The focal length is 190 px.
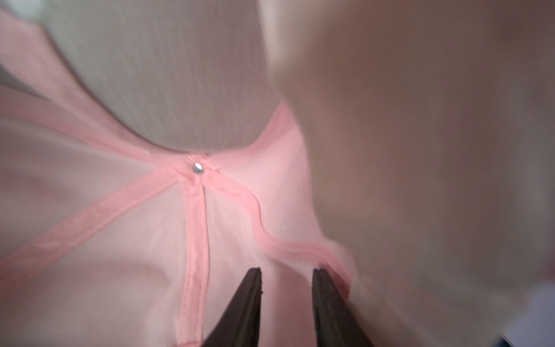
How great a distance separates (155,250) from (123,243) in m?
0.016

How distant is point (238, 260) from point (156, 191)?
65 millimetres

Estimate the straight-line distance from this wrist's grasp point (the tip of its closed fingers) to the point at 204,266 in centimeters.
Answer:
5.9

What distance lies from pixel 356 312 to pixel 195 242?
93mm

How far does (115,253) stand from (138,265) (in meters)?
0.012

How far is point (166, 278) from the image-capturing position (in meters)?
0.120

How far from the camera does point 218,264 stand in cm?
13.0

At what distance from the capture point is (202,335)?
0.439 ft

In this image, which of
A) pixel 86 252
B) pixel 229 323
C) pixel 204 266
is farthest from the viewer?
pixel 204 266

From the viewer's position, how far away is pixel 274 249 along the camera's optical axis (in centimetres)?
11.6

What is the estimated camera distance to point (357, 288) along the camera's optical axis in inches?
3.39

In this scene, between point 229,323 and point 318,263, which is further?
point 318,263

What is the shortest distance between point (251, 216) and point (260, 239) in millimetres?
15

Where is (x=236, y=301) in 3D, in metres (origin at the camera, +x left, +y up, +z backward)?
(0.017, -0.046, -0.072)

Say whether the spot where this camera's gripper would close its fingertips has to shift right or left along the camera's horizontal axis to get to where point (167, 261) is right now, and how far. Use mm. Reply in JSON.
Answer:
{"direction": "left", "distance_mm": 68}

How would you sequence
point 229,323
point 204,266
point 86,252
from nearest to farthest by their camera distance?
1. point 229,323
2. point 86,252
3. point 204,266

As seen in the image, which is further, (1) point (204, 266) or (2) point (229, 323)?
(1) point (204, 266)

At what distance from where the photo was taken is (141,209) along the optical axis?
0.110m

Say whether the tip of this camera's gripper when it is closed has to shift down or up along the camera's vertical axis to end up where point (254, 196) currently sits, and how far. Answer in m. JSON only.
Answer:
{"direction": "up", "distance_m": 0.036}

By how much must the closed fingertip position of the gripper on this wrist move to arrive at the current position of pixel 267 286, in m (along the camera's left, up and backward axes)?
(0.010, -0.016, -0.024)

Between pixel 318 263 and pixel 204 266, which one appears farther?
pixel 204 266

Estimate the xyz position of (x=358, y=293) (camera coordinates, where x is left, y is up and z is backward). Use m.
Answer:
(-0.033, -0.051, -0.086)

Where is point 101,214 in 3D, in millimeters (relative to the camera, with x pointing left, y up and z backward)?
(95, -22, -101)

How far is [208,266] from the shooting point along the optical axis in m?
0.126

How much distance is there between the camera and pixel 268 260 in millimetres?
120

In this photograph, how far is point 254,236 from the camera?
12.2cm
